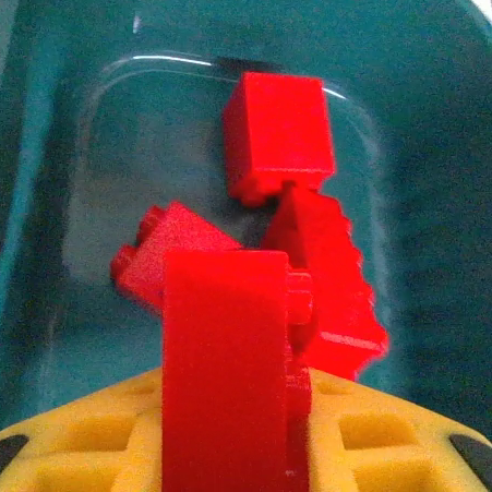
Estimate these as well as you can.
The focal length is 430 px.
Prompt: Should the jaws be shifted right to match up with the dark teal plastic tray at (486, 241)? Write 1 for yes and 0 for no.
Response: 1

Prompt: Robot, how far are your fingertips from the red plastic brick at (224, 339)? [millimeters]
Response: roughly 36 millimeters

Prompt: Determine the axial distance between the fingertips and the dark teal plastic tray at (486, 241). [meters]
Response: roughly 0.063 meters

